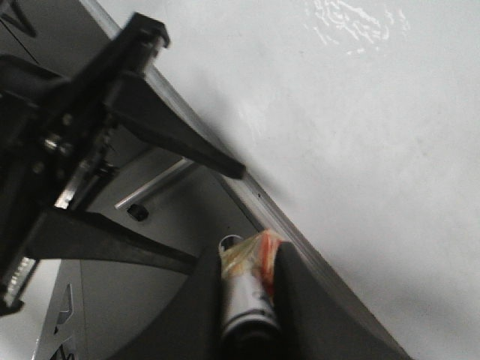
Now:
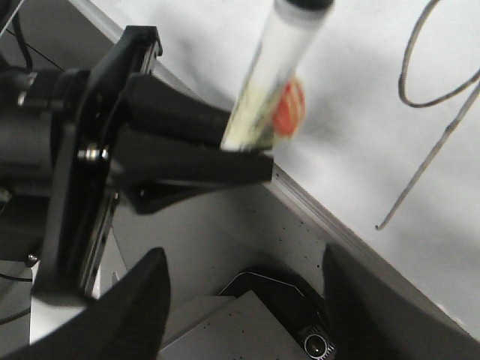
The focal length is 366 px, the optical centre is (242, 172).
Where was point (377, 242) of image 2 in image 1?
[341, 264]
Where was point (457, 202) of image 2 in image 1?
[414, 229]
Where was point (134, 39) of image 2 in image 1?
moved
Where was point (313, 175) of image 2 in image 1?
[292, 197]
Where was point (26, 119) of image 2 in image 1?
moved
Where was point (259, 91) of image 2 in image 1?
moved
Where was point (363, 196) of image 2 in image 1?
[334, 219]
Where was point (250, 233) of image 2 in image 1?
hidden
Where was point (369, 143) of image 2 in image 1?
[346, 170]
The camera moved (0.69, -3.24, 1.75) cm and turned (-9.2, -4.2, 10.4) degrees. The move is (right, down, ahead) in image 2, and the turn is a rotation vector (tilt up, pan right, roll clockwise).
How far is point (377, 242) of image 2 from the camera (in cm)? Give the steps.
In image 1: (341, 264)
Lens distortion: small
With the camera's turn undone = (341, 264) rotated by (9.2, 4.2, -10.4) degrees = (378, 184)
Disparity in y = 184 - 242 = -58 px
Pixels from centre = 184 - 172 = 12 px
Depth = (focal length * move down - pixels from centre * move ahead) / disparity = (366 * (-3.24) - 12 * 1.75) / (-58) = (-1185.84 - 21) / (-58) = -1206.84 / (-58) = 20.8 cm
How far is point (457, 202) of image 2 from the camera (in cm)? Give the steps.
In image 1: (414, 229)
Lens distortion: small
With the camera's turn undone = (414, 229) rotated by (9.2, 4.2, -10.4) degrees = (449, 136)
Disparity in y = 136 - 202 = -66 px
Pixels from centre = 136 - 172 = -36 px
Depth = (focal length * move down - pixels from centre * move ahead) / disparity = (366 * (-3.24) - (-36) * 1.75) / (-66) = (-1185.84 - (-63)) / (-66) = -1122.84 / (-66) = 17.0 cm
